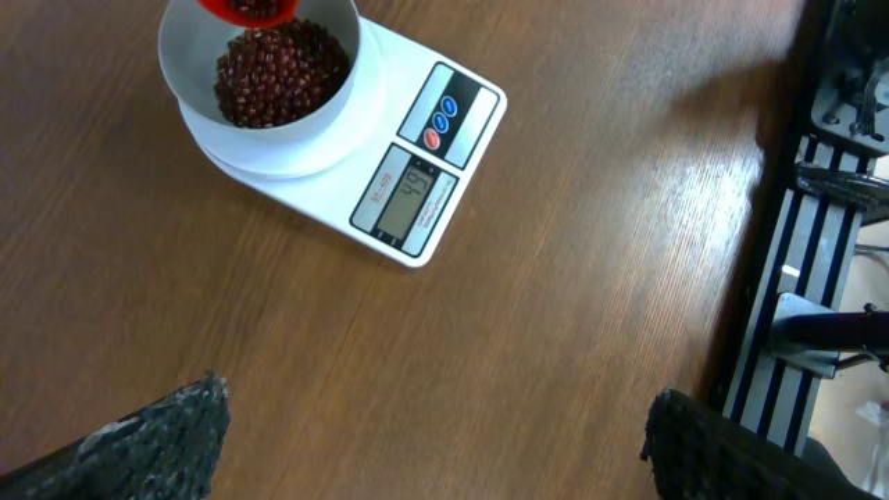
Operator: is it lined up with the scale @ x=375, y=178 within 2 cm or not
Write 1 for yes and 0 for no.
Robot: 0
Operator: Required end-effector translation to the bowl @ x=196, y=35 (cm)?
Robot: Left by 16.0 cm, then up by 7.0 cm, then forward by 24.8 cm.
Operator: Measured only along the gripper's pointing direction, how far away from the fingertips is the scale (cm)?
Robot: 24.0 cm.
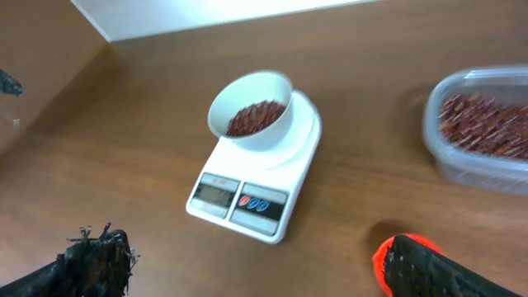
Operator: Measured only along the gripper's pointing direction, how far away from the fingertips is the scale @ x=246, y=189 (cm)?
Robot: 23.0 cm.
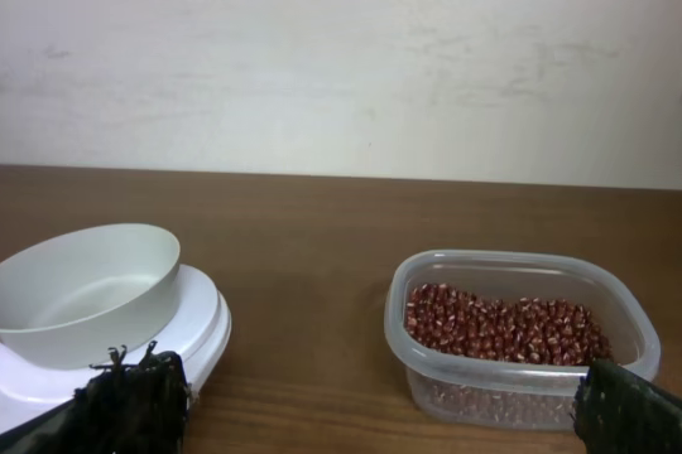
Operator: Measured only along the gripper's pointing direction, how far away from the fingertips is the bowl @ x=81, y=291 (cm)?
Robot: 19.3 cm.
